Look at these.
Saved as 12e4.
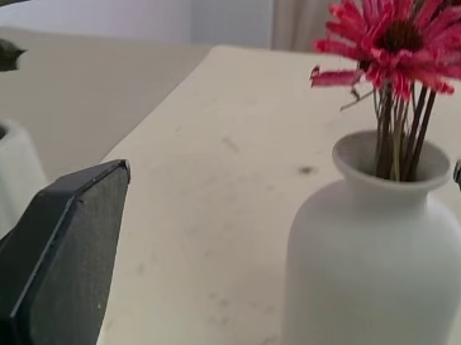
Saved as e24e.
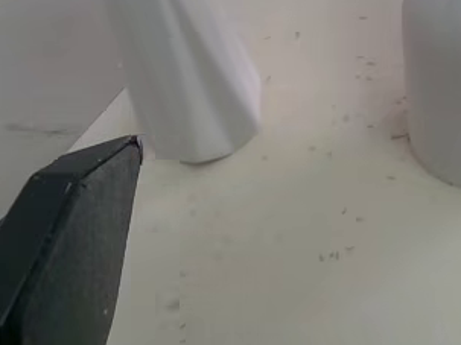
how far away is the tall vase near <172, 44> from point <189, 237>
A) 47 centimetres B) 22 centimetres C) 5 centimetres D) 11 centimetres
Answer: D) 11 centimetres
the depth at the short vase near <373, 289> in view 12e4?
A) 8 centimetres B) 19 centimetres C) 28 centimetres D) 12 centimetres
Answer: B) 19 centimetres
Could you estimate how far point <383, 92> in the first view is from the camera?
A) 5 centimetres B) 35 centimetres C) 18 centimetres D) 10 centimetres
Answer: C) 18 centimetres
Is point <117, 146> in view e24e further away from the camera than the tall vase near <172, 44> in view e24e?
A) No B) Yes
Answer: A) No
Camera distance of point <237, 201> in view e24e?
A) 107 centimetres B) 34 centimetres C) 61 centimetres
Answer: B) 34 centimetres
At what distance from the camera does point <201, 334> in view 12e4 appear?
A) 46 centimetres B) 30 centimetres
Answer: B) 30 centimetres
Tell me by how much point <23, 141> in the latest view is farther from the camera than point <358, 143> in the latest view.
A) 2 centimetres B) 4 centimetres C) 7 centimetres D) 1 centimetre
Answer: C) 7 centimetres
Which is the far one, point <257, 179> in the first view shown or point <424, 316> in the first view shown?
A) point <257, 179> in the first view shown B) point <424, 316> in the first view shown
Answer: A) point <257, 179> in the first view shown
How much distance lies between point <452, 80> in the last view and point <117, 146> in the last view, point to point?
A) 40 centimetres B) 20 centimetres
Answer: B) 20 centimetres
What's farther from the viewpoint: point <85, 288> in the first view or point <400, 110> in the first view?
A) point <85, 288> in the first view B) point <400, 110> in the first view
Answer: B) point <400, 110> in the first view
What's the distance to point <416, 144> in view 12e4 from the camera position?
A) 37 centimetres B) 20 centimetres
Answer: B) 20 centimetres
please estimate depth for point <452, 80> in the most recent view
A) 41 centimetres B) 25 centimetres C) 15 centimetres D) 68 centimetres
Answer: B) 25 centimetres
